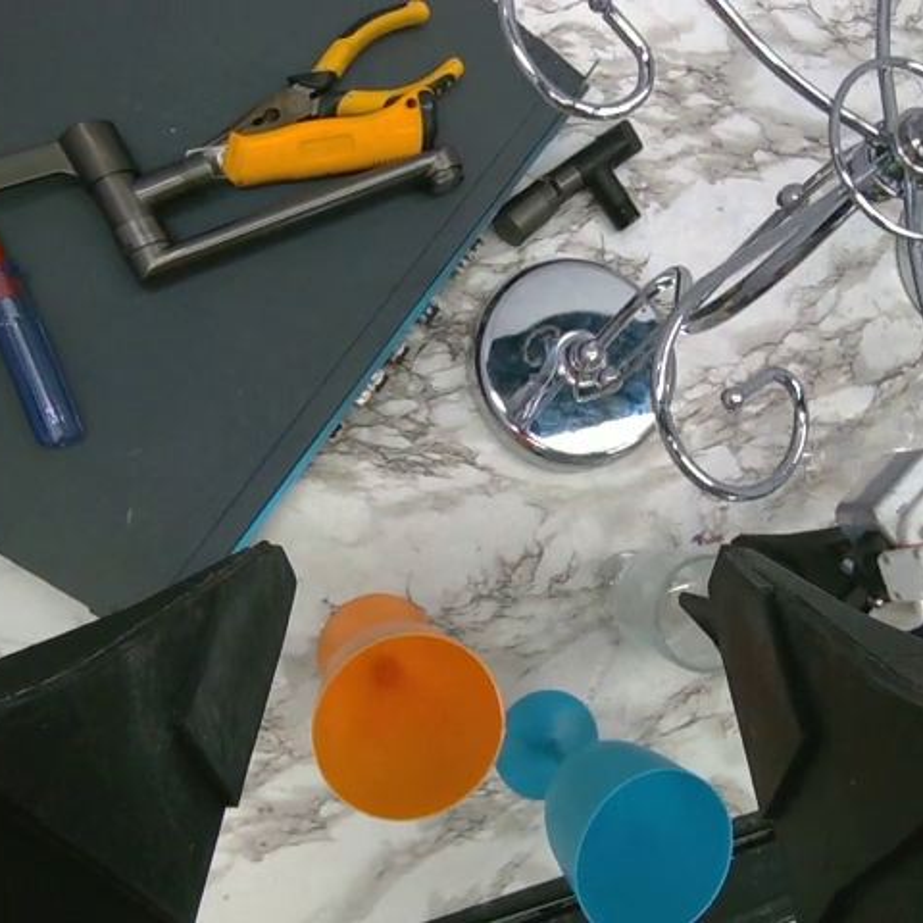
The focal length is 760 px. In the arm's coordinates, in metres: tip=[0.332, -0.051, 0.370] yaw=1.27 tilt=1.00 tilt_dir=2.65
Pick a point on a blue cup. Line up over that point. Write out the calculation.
Blue cup: pixel (639, 831)
Going straight down, the gripper lands at: (362, 549)
Error right in the picture ≈ 0.143 m
Error up in the picture ≈ -0.153 m
Picture right, in the arm's axes = (cos(yaw), sin(yaw)) = (cos(1.27), sin(1.27)) = (0.296, 0.955)
Picture up, in the arm's axes = (-sin(yaw), cos(yaw)) = (-0.955, 0.296)
Move = error right * picture right + error up * picture up = 0.143 * (0.296, 0.955) + (-0.153) * (-0.955, 0.296) = (0.188, 0.091) m
Goal = tip + move = (0.332, -0.051) + (0.188, 0.091) = (0.520, 0.040) m
Length of the move = sqrt(0.188^2 + 0.091^2) = 0.209 m
Lined up before the move (within 0.02 m)? 0.209 >= 0.02, so no
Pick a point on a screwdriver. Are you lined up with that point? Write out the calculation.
Screwdriver: pixel (33, 366)
Going straight down, the gripper lands at: (362, 549)
Error right in the picture ≈ -0.175 m
Error up in the picture ≈ 0.094 m
Picture right, in the arm's axes = (cos(yaw), sin(yaw)) = (cos(1.27), sin(1.27)) = (0.296, 0.955)
Picture up, in the arm's axes = (-sin(yaw), cos(yaw)) = (-0.955, 0.296)
Move = error right * picture right + error up * picture up = -0.175 * (0.296, 0.955) + 0.094 * (-0.955, 0.296) = (-0.142, -0.139) m
Goal = tip + move = (0.332, -0.051) + (-0.142, -0.139) = (0.190, -0.190) m
Length of the move = sqrt((-0.142)^2 + (-0.139)^2) = 0.199 m
Lined up (within 0.02 m)? 0.199 >= 0.02, so no
